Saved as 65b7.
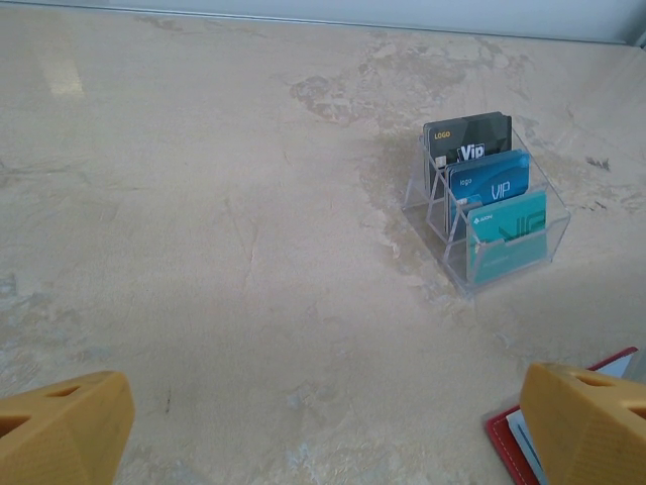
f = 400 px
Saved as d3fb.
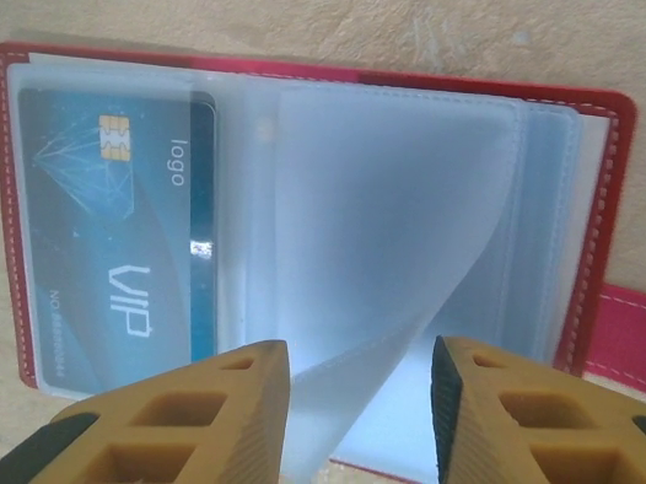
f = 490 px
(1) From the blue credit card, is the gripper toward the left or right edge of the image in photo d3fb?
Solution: Right
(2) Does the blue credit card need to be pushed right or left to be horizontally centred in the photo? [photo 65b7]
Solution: Left
